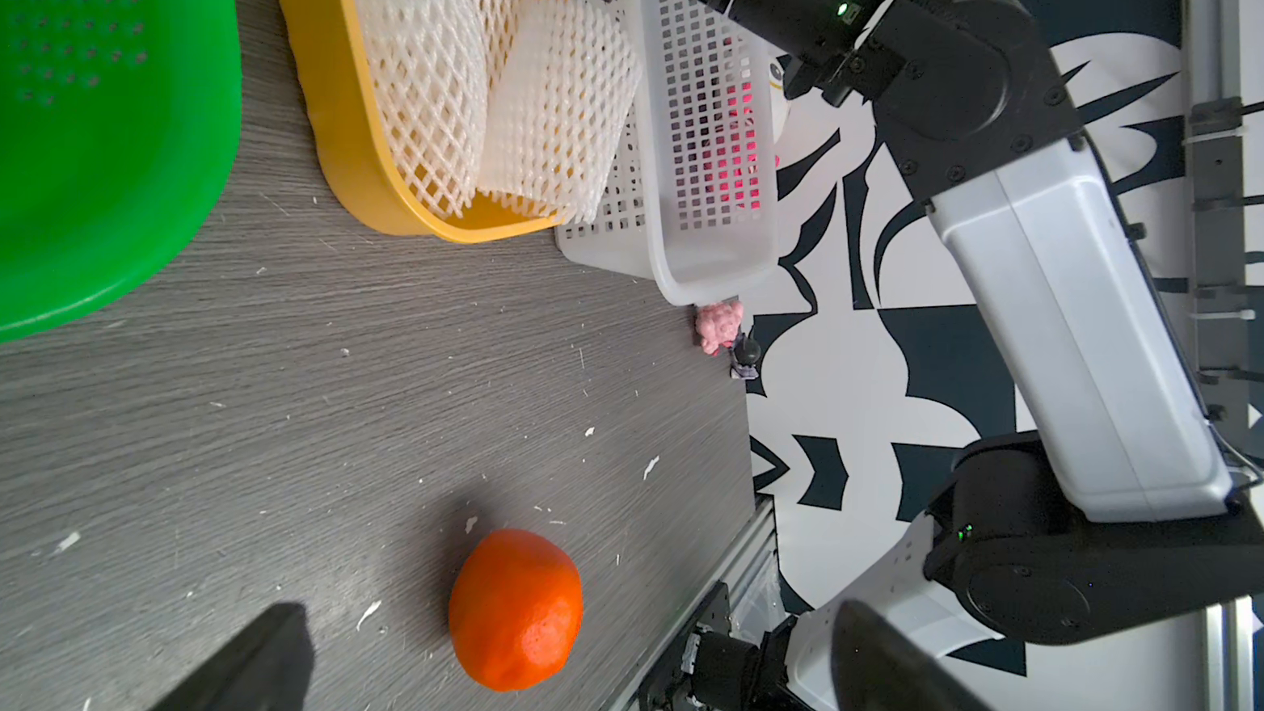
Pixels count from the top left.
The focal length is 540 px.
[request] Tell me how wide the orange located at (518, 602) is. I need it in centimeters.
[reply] Roughly 7.1 cm
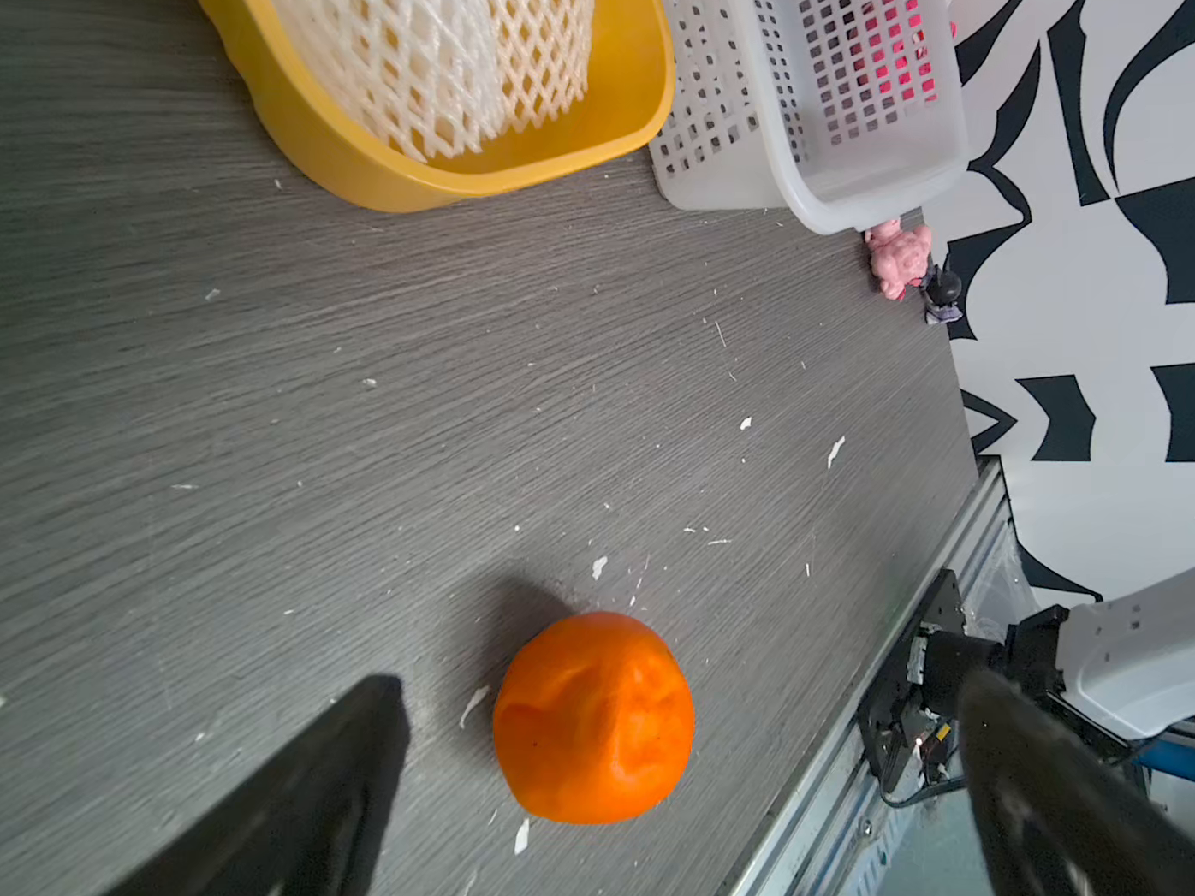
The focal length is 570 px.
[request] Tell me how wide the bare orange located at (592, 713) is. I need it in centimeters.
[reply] Roughly 7.7 cm
